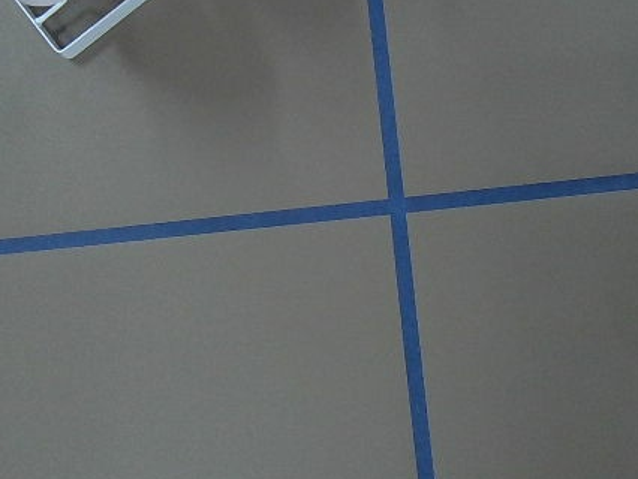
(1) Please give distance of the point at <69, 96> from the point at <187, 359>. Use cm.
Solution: 18.9
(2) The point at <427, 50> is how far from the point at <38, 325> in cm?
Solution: 30.5
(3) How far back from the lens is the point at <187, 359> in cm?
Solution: 44.4
